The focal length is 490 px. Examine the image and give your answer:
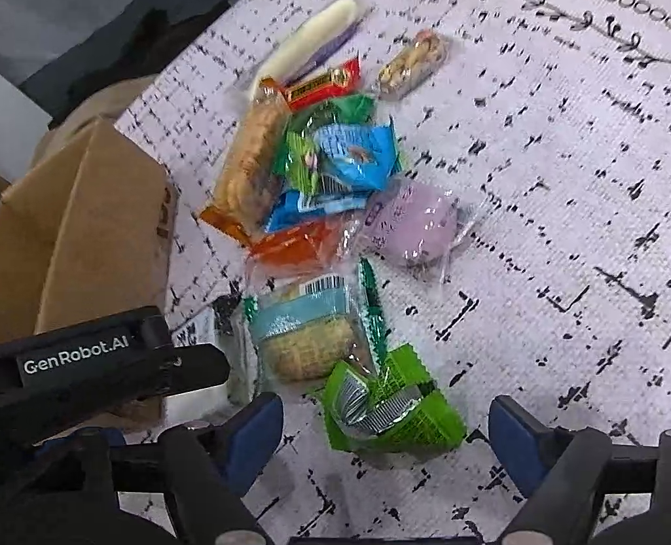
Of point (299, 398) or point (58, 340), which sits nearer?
point (58, 340)

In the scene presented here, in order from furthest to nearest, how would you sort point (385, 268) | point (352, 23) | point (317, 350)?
1. point (352, 23)
2. point (385, 268)
3. point (317, 350)

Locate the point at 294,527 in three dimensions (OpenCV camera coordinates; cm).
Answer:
(-2.1, 11.6, 20.1)

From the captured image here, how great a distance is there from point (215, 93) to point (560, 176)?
0.332 m

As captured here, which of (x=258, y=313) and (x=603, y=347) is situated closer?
(x=603, y=347)

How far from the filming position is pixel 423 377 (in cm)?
17.0

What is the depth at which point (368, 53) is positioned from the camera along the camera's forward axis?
13.00 inches

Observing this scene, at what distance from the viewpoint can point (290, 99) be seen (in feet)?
1.057

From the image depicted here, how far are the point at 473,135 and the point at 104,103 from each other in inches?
34.23

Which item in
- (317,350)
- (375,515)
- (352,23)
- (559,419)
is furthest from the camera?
(352,23)

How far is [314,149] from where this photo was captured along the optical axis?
9.23 inches

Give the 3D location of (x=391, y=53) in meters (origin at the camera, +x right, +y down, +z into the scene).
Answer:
(0.036, -0.152, 0.312)

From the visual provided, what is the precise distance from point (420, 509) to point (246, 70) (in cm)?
38.8

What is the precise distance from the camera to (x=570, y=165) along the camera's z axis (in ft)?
0.679

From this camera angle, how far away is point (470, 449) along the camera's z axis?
0.173m

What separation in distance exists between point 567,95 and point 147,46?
1643 mm

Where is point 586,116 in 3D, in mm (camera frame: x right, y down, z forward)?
(124, -79, 212)

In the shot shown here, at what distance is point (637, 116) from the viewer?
197 mm

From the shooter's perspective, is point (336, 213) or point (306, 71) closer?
point (336, 213)

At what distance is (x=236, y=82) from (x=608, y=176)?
33.3 cm

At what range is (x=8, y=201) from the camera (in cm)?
36.7

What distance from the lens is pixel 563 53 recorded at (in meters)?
0.231

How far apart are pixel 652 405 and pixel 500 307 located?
0.076 metres
